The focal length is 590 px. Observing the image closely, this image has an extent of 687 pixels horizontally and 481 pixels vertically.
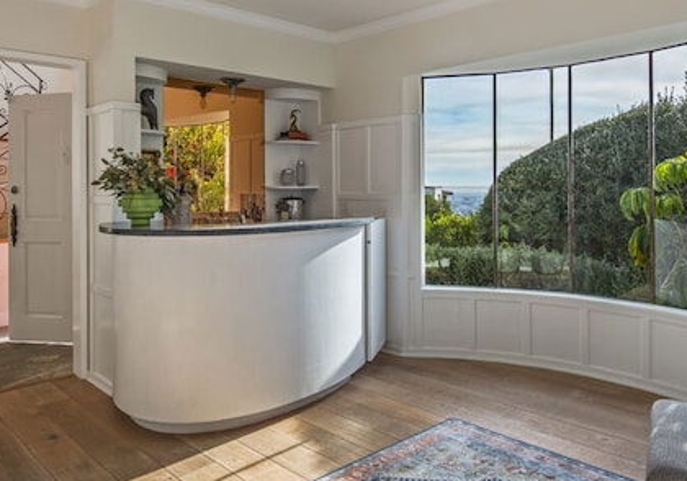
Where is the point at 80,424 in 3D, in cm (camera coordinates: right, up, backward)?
(-155, -108, -351)

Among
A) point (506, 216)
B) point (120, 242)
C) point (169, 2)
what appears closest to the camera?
point (120, 242)

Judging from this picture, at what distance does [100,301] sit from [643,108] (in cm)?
408

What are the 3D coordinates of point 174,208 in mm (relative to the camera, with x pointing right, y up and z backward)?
(-1073, 205, -3708)

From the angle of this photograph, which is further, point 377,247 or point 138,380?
point 377,247

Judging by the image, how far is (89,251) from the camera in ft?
13.8

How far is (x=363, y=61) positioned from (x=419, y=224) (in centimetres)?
151

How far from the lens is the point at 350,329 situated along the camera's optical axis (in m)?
4.09

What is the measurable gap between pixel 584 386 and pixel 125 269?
312 cm

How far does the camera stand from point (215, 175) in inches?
256

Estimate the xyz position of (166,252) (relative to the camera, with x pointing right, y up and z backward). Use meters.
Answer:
(-0.97, -0.06, -3.22)

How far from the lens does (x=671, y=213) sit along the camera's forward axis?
411 centimetres

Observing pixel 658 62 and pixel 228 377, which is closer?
pixel 228 377

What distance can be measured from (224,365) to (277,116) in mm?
2848

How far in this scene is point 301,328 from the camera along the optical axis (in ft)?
12.0

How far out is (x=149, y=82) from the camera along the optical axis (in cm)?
440

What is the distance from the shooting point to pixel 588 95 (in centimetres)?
447

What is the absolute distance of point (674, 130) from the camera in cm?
407

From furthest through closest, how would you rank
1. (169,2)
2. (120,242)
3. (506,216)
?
1. (506,216)
2. (169,2)
3. (120,242)

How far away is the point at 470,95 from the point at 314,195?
5.56ft

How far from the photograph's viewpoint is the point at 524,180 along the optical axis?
15.6 feet

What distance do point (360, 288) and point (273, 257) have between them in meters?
0.95

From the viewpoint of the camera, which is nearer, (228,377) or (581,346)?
(228,377)
